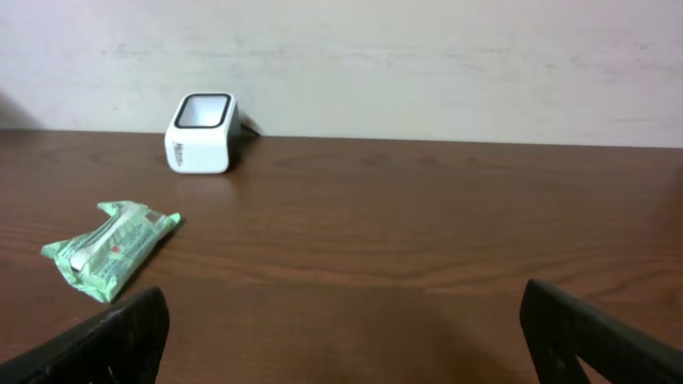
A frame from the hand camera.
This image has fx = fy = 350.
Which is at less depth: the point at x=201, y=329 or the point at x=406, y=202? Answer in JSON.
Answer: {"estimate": "point at x=201, y=329"}
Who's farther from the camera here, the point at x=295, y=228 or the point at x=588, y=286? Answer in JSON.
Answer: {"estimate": "point at x=295, y=228"}
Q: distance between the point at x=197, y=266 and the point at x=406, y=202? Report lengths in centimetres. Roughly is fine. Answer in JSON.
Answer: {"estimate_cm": 25}
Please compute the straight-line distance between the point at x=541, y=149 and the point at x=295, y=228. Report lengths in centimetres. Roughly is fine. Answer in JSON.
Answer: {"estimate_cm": 43}
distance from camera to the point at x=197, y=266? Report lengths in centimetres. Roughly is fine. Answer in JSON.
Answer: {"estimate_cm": 34}
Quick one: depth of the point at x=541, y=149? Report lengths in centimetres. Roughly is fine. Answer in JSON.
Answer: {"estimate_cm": 56}
